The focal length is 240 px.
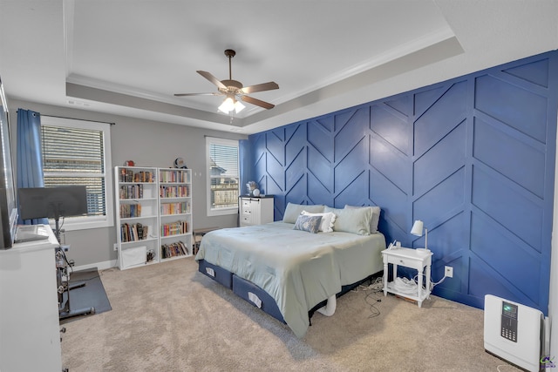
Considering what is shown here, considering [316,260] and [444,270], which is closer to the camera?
[316,260]

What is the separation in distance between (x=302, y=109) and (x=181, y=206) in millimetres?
2809

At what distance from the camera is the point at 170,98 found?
396 cm

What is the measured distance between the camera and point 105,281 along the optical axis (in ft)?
11.0

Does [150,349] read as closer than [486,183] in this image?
Yes

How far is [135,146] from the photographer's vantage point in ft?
13.8

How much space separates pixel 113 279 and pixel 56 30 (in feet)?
9.93

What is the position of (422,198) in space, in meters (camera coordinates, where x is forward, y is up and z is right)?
(3.05, -0.15, 1.79)

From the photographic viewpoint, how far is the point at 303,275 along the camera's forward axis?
2203mm

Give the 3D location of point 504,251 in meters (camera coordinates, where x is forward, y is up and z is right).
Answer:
(2.45, -0.66, 2.26)

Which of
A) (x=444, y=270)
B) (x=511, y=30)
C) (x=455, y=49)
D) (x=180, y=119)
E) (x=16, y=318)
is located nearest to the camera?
(x=16, y=318)

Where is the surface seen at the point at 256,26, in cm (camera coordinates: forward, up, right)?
(222, 145, -20)

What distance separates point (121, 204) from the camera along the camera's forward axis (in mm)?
3977

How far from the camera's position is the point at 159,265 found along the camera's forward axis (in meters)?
4.04

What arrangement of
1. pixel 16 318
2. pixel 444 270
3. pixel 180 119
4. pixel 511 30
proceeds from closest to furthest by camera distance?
pixel 16 318
pixel 511 30
pixel 444 270
pixel 180 119

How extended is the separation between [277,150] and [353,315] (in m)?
3.41

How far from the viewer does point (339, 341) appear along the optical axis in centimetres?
207

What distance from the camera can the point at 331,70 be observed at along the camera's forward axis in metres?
3.09

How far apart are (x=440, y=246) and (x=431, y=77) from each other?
76.7 inches

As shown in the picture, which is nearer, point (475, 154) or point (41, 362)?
point (41, 362)

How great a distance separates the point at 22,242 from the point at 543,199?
13.1ft

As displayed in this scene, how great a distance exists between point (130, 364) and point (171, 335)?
1.21 feet

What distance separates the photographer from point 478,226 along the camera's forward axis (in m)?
2.61
